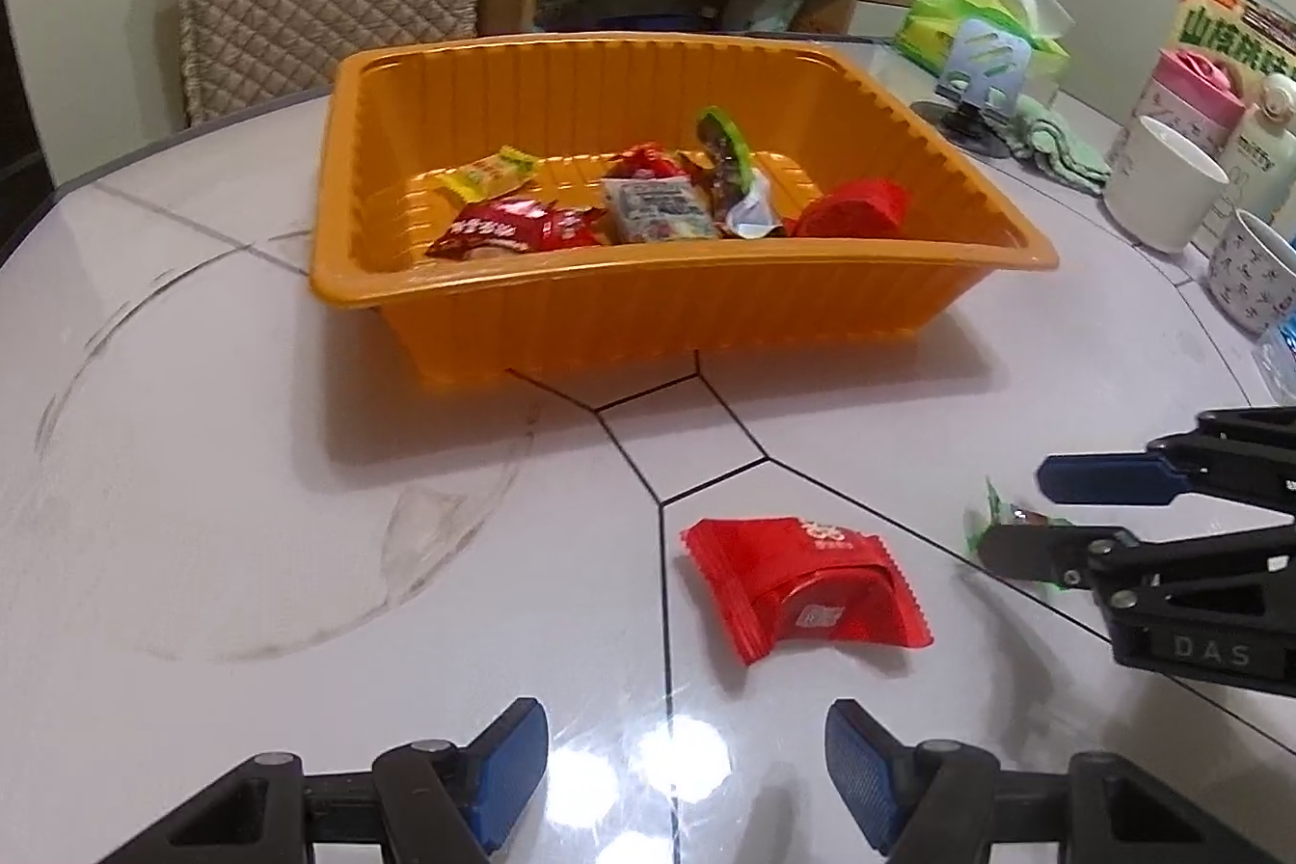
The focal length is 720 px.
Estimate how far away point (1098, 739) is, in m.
0.215
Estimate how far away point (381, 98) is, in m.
0.275
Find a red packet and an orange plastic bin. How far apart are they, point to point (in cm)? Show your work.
Red packet: at (785, 578), depth ≈ 19.5 cm
Orange plastic bin: at (416, 112), depth ≈ 29.2 cm
Offset in the image plane ≈ 27.5 cm
Depth offset = 29.2 - 19.5 = 9.7 cm
Distance = √(offset in the image plane² + depth offset²) = √(27.5² + 9.7²) = 29.2 cm
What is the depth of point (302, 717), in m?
0.176
